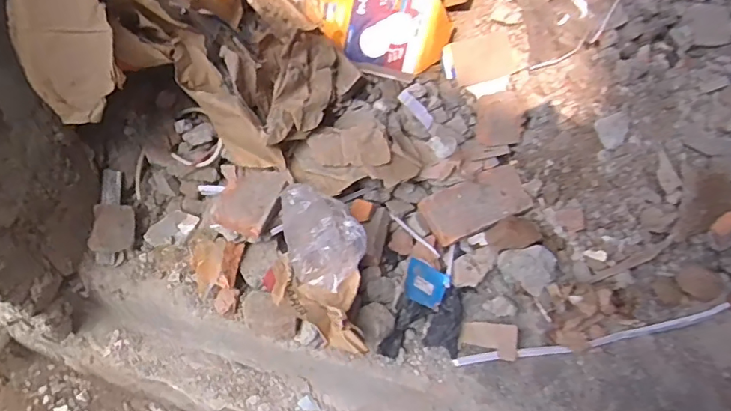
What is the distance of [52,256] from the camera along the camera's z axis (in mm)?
981

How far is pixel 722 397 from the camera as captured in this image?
869 mm

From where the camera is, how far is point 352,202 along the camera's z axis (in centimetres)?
98.4

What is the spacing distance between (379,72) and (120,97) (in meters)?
0.531

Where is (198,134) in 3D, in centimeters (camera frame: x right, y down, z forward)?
(-33.7, -14.3, 106.0)

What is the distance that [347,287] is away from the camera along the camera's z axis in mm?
879

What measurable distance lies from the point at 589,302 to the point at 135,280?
0.854 metres

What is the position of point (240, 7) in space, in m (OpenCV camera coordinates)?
(-0.255, -0.404, 1.083)

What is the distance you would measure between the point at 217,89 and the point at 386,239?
0.421 meters

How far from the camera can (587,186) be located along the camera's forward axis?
3.372 feet

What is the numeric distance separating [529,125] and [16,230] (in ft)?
3.151

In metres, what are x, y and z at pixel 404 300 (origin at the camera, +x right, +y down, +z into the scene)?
(0.069, 0.168, 0.932)

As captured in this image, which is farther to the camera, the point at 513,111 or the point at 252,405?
the point at 252,405

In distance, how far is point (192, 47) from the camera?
942mm

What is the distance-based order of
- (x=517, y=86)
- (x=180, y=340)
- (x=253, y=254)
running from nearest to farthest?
(x=253, y=254), (x=517, y=86), (x=180, y=340)

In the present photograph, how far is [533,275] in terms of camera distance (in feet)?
3.166

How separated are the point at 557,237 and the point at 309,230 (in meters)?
0.486

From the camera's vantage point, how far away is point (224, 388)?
1177 millimetres

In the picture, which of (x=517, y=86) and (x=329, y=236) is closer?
(x=329, y=236)

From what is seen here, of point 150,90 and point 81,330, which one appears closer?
point 150,90

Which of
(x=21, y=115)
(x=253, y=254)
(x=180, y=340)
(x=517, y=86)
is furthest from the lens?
(x=180, y=340)

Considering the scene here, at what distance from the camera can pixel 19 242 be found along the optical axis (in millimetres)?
889

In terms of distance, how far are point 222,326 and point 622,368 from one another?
0.719 metres
